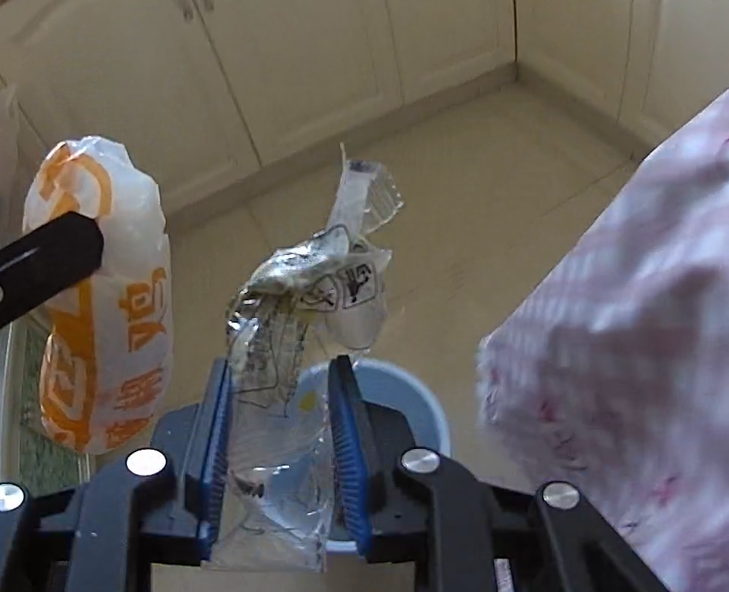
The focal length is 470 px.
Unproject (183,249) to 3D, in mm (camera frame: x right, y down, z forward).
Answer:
(-461, -115, 1131)

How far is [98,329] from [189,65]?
927mm

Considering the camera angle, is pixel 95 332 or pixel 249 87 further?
pixel 249 87

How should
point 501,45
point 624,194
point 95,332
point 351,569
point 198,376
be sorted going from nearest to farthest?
point 95,332 → point 624,194 → point 351,569 → point 198,376 → point 501,45

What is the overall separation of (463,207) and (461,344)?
360mm

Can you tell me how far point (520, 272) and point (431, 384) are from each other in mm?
314

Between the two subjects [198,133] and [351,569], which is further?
[198,133]

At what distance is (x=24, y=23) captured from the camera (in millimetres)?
598

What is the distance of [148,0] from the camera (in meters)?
0.705

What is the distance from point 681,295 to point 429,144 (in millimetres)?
1166

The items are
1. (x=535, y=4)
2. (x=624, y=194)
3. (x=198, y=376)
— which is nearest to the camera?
(x=624, y=194)

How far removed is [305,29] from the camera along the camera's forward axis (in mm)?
920

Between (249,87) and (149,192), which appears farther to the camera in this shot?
(249,87)

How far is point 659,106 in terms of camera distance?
0.897 metres

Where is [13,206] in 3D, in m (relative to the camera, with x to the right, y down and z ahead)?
(-0.797, -0.195, 0.841)

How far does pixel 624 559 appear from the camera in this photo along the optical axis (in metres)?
0.053

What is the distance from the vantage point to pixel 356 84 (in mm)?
1096

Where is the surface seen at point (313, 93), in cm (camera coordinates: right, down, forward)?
(-11.1, -48.9, 105.7)

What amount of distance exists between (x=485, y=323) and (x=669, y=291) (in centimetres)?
77.0

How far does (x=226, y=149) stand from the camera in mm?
1050

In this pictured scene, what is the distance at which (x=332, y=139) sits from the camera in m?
1.188

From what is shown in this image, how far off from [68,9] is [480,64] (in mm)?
1096

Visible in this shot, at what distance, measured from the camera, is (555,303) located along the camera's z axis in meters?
0.256
